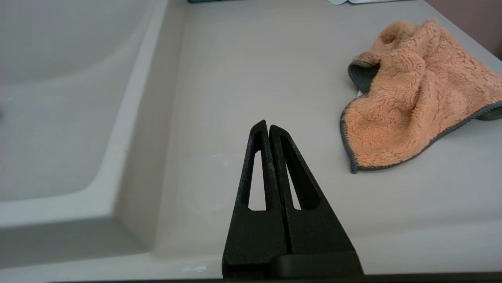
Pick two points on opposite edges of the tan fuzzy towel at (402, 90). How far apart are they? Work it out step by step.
Real size ≈ 14.1 cm
Opposite edges: (340, 119), (474, 57)
Size in pixels = √((474 - 340)² + (119 - 57)²) = 148 px
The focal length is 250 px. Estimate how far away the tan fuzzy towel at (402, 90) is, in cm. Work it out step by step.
Depth = focal length · real size / size in pixels = 250 · 14.1 / 148 = 23.8 cm
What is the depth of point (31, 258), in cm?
18.0
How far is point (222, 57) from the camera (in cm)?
31.2
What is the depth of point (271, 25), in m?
0.347
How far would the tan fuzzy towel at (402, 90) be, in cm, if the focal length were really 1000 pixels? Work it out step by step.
Depth = focal length · real size / size in pixels = 1000 · 14.1 / 148 = 95.3 cm
